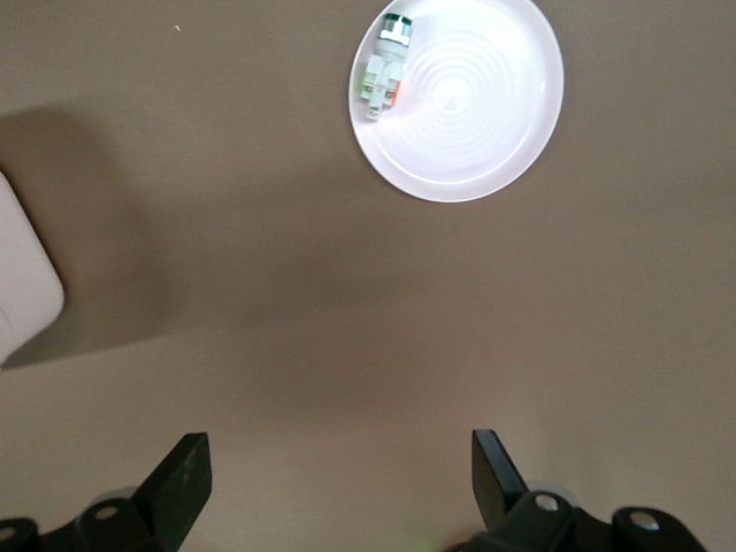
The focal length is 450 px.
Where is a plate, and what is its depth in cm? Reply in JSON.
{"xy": [472, 120], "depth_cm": 40.7}
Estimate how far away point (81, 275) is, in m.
0.482
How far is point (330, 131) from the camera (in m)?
0.419
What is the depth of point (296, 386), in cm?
51.8
